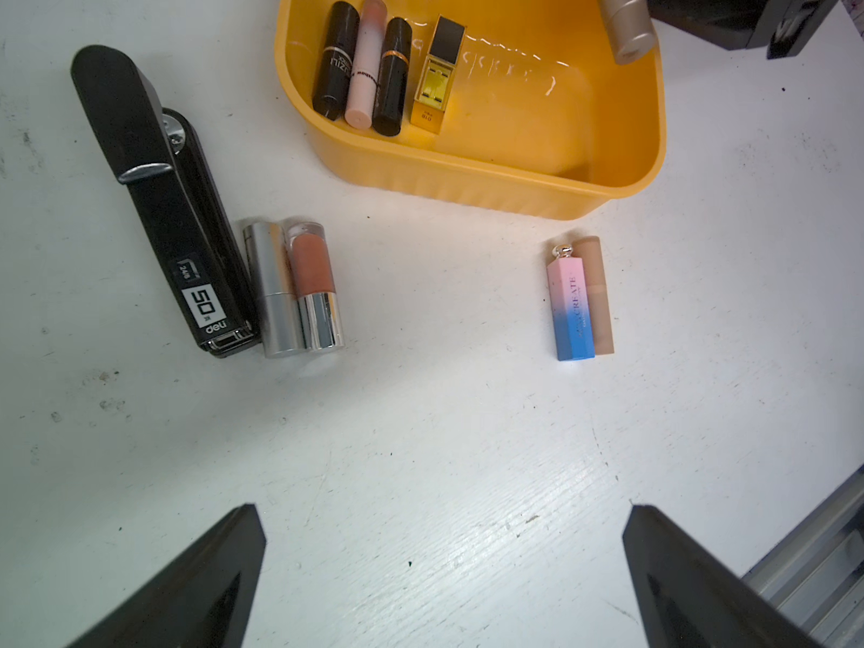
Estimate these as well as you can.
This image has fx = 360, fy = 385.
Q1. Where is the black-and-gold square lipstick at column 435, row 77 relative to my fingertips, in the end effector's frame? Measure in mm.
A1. Shift 14 mm to the left, 115 mm up and 238 mm forward.

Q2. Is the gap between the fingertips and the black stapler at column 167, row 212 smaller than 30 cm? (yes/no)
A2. yes

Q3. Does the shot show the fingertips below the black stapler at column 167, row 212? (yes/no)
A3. Yes.

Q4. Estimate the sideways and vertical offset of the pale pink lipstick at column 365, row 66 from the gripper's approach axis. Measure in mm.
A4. The alignment correction needed for the pale pink lipstick at column 365, row 66 in the gripper's frame is 61 mm to the left and 120 mm up.

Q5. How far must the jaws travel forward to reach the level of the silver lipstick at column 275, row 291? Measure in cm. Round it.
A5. 13 cm from the fingertips.

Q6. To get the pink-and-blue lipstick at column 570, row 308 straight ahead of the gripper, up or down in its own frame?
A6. In the gripper's frame, pointing straight at the pink-and-blue lipstick at column 570, row 308 requires the gripper to move down.

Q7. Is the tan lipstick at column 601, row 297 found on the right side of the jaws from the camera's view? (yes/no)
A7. yes

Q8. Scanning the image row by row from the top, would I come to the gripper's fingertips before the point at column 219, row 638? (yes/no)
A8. Yes.

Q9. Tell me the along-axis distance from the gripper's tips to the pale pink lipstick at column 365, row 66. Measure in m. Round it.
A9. About 0.23 m along the axis.

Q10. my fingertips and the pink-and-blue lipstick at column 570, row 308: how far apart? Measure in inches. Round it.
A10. 8 in in a straight line.

